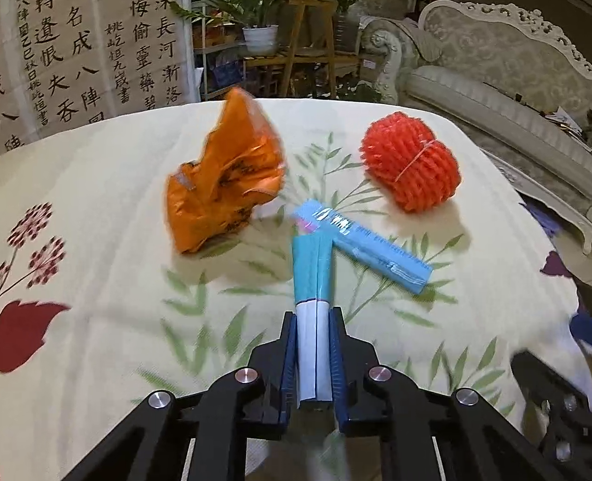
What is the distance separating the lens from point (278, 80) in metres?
1.27

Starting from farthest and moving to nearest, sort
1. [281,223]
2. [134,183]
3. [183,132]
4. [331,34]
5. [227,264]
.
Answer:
[331,34] → [183,132] → [134,183] → [281,223] → [227,264]

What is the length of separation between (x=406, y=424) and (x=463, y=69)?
85.07 inches

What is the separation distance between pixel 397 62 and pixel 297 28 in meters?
0.65

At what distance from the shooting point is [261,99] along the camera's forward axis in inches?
11.99

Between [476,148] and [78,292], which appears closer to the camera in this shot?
[78,292]

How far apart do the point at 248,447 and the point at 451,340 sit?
107 millimetres

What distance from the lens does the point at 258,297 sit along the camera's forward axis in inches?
5.35

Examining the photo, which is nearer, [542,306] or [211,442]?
[211,442]

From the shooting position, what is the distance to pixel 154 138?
246mm

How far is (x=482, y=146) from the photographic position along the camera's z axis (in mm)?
1221

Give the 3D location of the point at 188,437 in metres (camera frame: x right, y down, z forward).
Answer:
(-0.031, 0.054, 0.061)

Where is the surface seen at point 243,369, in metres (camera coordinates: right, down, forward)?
(-0.016, 0.038, 0.077)

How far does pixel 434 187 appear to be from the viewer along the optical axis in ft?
0.53

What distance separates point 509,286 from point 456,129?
0.777 ft

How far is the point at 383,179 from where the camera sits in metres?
0.19

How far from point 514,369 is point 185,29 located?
3.898 ft

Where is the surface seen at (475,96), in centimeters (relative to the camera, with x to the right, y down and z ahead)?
(90.4, -75.2, 110.0)

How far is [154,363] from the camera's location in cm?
10.9

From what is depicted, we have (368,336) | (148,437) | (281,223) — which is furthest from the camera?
(281,223)

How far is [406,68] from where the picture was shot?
1274 millimetres

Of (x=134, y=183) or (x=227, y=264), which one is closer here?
(x=227, y=264)

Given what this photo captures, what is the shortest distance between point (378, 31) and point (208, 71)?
0.95m
